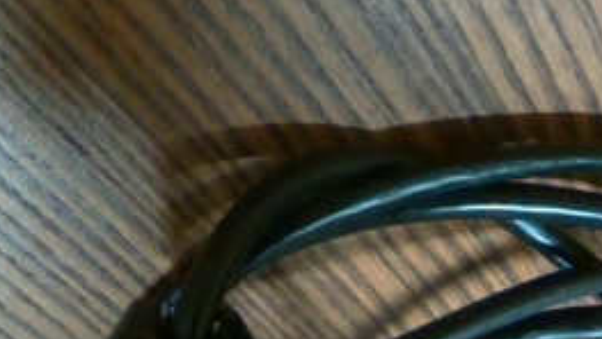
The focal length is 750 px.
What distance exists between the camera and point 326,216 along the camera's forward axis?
10.3 cm

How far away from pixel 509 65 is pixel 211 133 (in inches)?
1.60

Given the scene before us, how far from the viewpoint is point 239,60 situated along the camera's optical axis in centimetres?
9.3

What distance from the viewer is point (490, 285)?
0.125 meters

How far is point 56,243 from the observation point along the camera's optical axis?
4.06 inches

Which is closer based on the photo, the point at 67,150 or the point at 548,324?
the point at 67,150

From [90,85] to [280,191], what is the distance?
0.095 ft

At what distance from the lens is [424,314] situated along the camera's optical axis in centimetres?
12.6

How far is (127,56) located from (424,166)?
0.142ft

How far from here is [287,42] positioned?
0.307 feet

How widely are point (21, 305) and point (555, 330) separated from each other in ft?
0.266

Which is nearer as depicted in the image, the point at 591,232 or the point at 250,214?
the point at 250,214

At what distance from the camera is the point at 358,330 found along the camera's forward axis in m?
0.124

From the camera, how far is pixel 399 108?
10.3cm

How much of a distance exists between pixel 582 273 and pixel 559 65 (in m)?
0.034

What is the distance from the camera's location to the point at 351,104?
3.97 inches

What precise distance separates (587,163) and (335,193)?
0.036 m

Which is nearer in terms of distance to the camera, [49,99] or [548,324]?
[49,99]

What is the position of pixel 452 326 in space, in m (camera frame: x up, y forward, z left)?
(-0.023, 0.120, -0.022)

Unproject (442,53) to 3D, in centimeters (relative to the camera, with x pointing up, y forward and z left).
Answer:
(1.5, 9.9, -1.8)

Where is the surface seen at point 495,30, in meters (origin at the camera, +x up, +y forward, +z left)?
(0.018, 0.099, -0.025)
